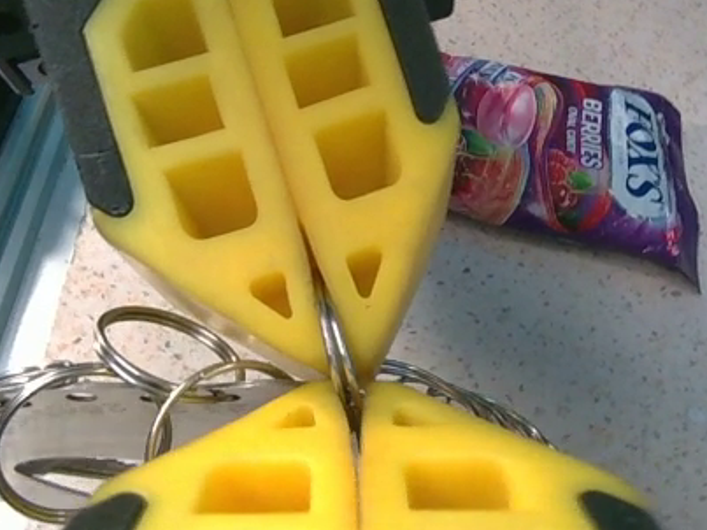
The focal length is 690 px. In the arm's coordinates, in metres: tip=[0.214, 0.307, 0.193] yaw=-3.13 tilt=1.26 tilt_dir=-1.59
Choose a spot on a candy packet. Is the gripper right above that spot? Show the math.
Candy packet: at (574, 158)
Where the gripper would land: (358, 420)
Error right in the image ≈ 0.131 m
Error up in the image ≈ 0.218 m
Image right, in the arm's axes = (cos(yaw), sin(yaw)) = (cos(-3.13), sin(-3.13)) = (-1.000, -0.012)
Image up, in the arm's axes = (-sin(yaw), cos(yaw)) = (0.012, -1.000)
Move = error right · image right + error up · image up = 0.131 · (-1.000, -0.012) + 0.218 · (0.012, -1.000) = (-0.128, -0.220) m
Target = tip + move = (0.214, 0.307) + (-0.128, -0.220) = (0.086, 0.087) m
Length of the move = √((-0.128)² + (-0.220)²) = 0.255 m
Lined up (within 0.02 m)? 0.255 ≥ 0.02, so no
